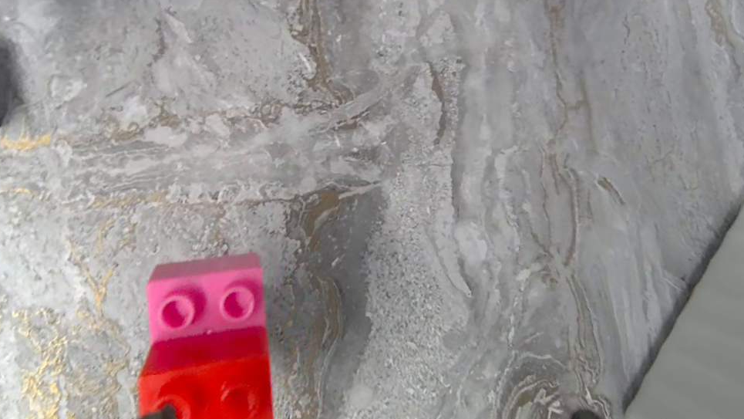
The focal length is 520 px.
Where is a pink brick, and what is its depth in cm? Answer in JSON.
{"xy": [203, 295], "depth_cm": 14.5}
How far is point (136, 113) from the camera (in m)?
0.226
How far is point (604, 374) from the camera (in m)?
0.308
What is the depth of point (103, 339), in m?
0.226
